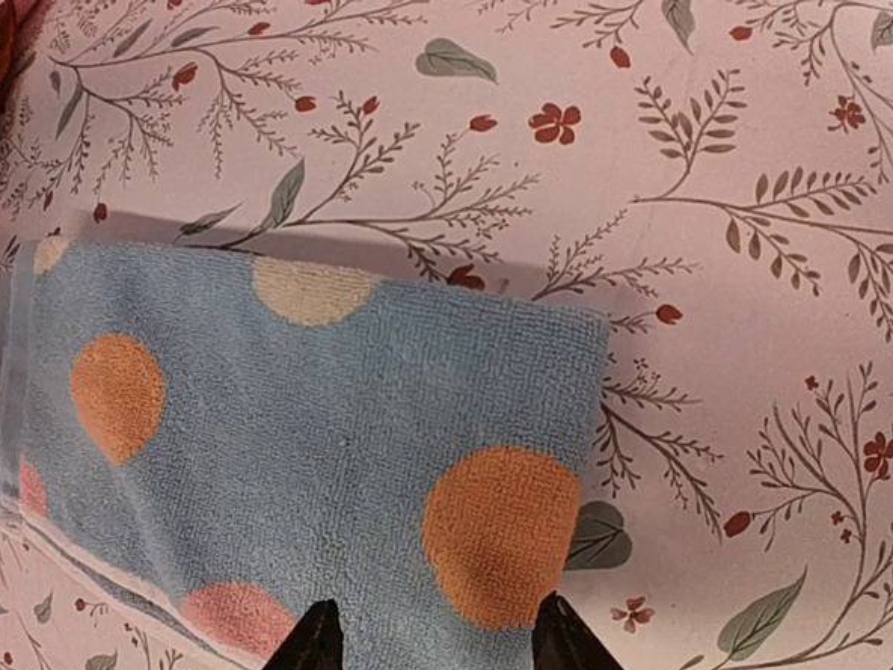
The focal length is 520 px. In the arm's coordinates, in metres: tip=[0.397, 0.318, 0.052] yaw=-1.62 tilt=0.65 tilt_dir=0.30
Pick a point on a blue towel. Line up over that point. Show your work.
Blue towel: pixel (239, 438)
Going straight down, the gripper lands at: (461, 591)
Error right in the picture: about -0.066 m
Error up in the picture: about 0.039 m
Picture right, in the arm's axes = (cos(yaw), sin(yaw)) = (cos(-1.62), sin(-1.62)) = (-0.049, -0.999)
Picture up, in the arm's axes = (-sin(yaw), cos(yaw)) = (0.999, -0.049)
Move = error right * picture right + error up * picture up = -0.066 * (-0.049, -0.999) + 0.039 * (0.999, -0.049) = (0.042, 0.064) m
Goal = tip + move = (0.397, 0.318) + (0.042, 0.064) = (0.439, 0.382) m
Distance to move = sqrt(0.042^2 + 0.064^2) = 0.077 m
Lined up already (within 0.02 m)? 0.077 >= 0.02, so no
